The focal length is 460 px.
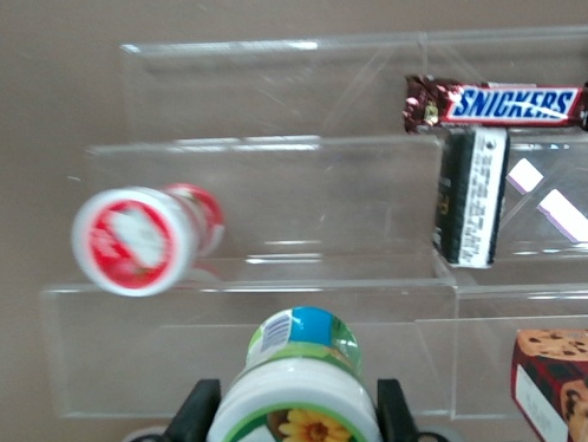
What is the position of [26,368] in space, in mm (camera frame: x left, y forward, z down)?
(252, 442, 140)

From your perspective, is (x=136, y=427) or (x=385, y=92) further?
(x=136, y=427)

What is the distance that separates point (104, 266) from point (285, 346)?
0.119 metres

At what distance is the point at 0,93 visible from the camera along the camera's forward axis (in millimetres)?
411

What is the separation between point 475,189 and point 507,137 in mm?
32

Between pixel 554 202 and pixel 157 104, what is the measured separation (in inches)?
13.39

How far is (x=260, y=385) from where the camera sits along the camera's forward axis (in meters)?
0.132

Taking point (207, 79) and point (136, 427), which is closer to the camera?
point (207, 79)

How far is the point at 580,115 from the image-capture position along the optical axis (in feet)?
1.047

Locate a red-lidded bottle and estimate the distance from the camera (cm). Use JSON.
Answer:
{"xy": [141, 238], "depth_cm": 23.2}

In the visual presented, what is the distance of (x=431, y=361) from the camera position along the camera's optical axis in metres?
0.253

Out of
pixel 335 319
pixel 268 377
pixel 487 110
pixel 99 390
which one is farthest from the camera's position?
pixel 487 110

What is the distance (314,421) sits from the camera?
12.6cm

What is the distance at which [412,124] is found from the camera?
34.1 cm

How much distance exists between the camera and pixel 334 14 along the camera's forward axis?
0.372m

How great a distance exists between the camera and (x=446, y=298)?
24.8 centimetres

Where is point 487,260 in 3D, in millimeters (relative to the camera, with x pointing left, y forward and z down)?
(-107, 245, 22)

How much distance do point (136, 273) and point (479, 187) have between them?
185mm
